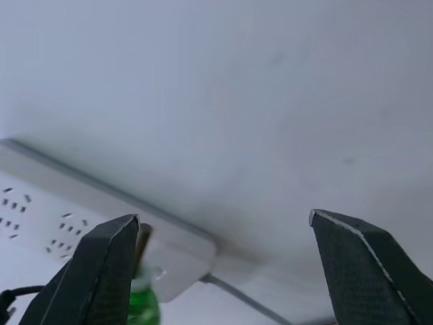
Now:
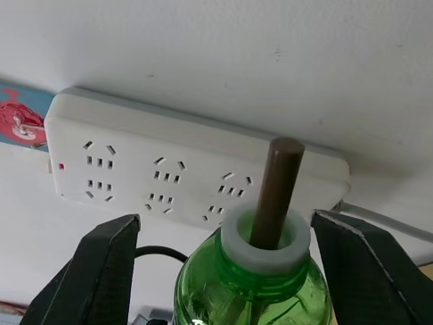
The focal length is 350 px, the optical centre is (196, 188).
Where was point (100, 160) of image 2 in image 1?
[14, 204]
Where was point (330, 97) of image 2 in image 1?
[208, 196]
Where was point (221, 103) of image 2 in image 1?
[128, 180]
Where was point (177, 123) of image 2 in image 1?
[89, 189]
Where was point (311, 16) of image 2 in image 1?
[197, 143]
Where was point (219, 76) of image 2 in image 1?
[129, 162]
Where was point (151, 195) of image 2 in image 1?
[53, 241]
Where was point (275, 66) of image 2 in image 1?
[171, 166]
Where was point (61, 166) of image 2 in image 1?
out of view
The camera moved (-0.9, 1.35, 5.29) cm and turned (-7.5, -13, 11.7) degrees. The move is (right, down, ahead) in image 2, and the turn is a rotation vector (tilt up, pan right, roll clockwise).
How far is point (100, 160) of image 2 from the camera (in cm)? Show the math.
Same point in image 1: (14, 204)
Lens distortion: small
Corrected for the turn = (14, 204) rotated by (7.5, 13, -11.7) degrees = (107, 185)
Disparity in y = 185 - 160 = 25 px
Pixels from centre = 185 - 188 = -3 px
Depth = (focal length * move down - pixels from centre * move ahead) / disparity = (350 * 1.35 - (-3) * 5.29) / 25 = (472.5 - (-15.87)) / 25 = 488.37 / 25 = 19.5 cm
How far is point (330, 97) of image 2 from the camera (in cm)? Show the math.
Same point in image 1: (208, 196)
Lens distortion: small
Corrected for the turn = (208, 196) rotated by (7.5, 13, -11.7) degrees = (286, 139)
Disparity in x = 286 - 330 = -44 px
Pixels from centre = 286 - 196 = 90 px
Depth = (focal length * move right - pixels from centre * move ahead) / disparity = (350 * (-0.9) - 90 * 5.29) / (-44) = (-315 - 476.1) / (-44) = -791.1 / (-44) = 18.0 cm
